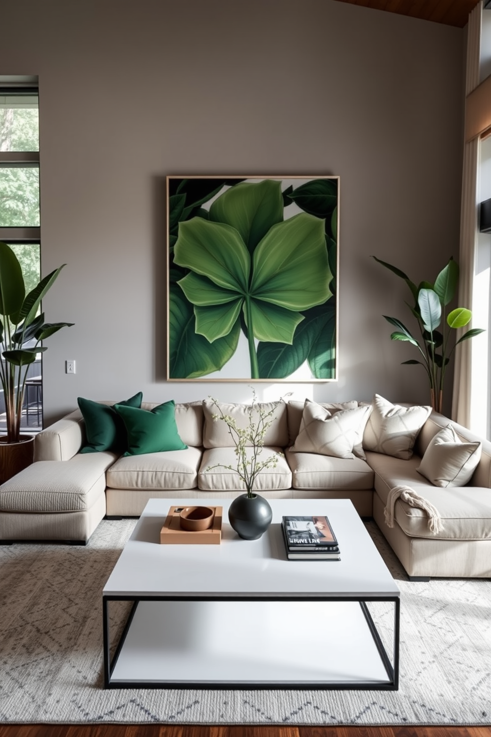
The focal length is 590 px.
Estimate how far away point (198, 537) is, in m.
2.613
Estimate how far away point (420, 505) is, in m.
3.033
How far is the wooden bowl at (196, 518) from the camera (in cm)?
270.3
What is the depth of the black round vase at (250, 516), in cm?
263.3
